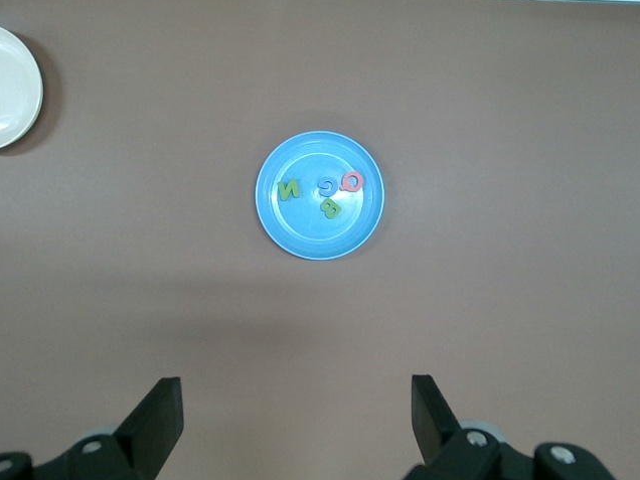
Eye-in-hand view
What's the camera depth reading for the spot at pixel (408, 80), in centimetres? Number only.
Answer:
61.5
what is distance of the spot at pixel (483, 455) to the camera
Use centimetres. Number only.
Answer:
9.6
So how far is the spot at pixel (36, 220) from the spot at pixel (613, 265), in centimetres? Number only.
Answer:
93.8
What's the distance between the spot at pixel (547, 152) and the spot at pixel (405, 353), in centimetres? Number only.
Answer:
39.5
